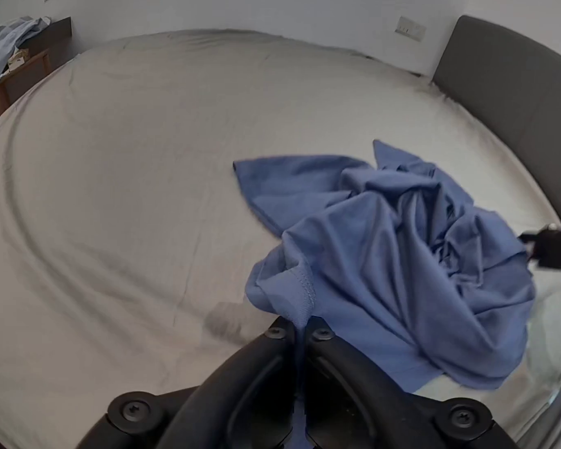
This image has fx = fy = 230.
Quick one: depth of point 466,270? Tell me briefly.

Approximately 7.5 in.

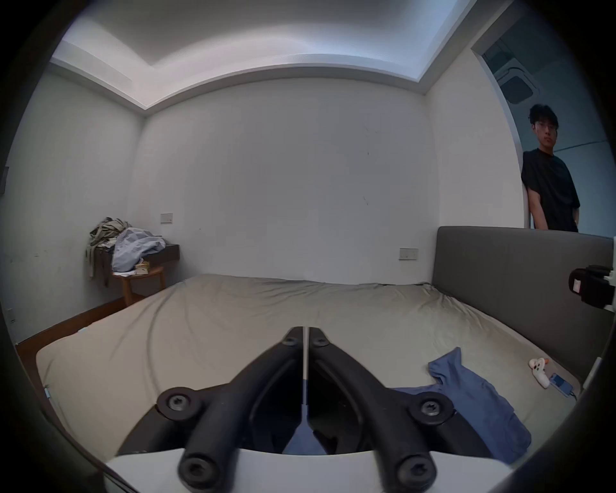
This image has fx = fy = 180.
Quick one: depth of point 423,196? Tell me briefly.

Approximately 50.5 in.

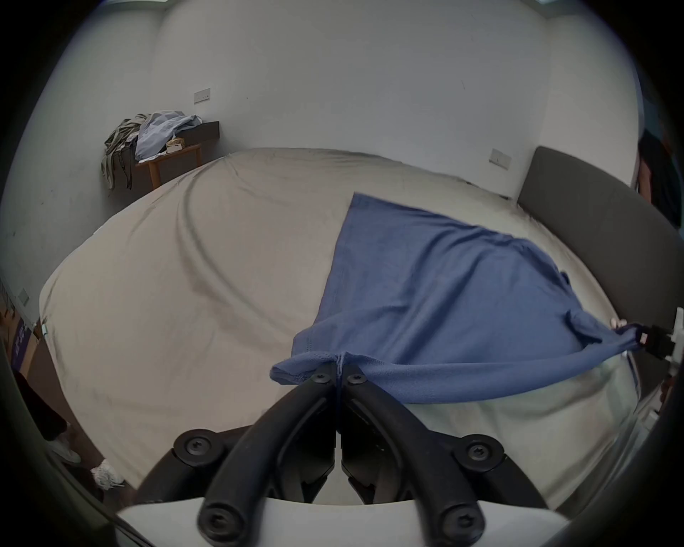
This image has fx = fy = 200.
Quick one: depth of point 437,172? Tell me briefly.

Approximately 44.0 in.

